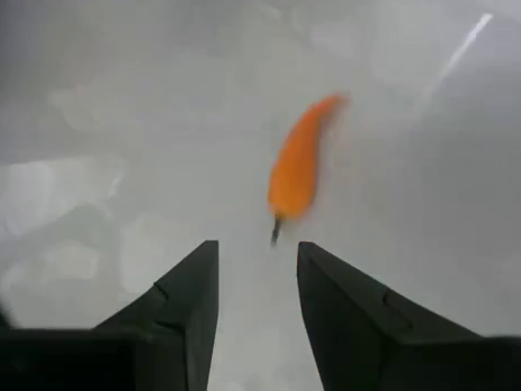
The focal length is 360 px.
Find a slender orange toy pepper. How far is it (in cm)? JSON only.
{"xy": [294, 177], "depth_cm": 14.8}
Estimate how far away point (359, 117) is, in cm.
14.0
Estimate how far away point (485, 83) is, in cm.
11.6
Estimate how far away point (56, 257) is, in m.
0.279
